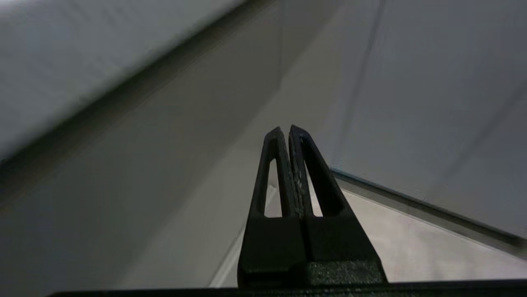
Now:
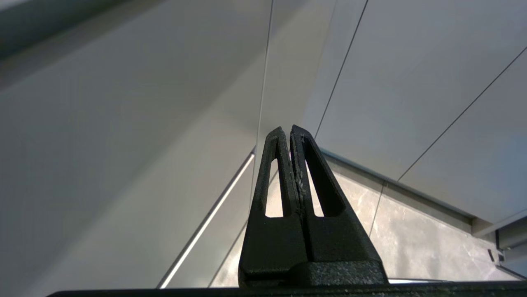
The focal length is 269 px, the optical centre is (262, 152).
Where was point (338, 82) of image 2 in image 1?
[354, 105]
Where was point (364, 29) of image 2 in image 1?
[377, 53]
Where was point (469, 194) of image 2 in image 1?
[506, 212]
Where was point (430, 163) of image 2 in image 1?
[459, 181]
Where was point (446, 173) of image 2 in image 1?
[477, 191]
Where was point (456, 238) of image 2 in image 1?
[497, 260]
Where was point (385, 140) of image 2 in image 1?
[407, 159]
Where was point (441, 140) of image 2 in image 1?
[468, 157]
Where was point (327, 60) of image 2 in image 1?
[341, 84]
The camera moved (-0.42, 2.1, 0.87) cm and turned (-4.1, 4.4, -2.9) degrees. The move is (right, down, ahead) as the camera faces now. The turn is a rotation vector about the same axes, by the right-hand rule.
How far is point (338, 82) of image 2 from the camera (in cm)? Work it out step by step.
Match in image 1: (354, 105)
Lens distortion: small
Without the rotation = (354, 105) rotated by (4.1, -4.4, 2.9) degrees = (335, 90)
Disparity in y = 90 - 82 = 8 px, too small to triangulate
Estimated depth ~ 73.3 cm
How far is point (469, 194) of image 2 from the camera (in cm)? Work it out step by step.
Match in image 1: (506, 212)
Lens distortion: small
Without the rotation = (506, 212) rotated by (4.1, -4.4, 2.9) degrees = (465, 200)
Disparity in y = 200 - 194 = 6 px, too small to triangulate
Estimated depth ~ 81.6 cm
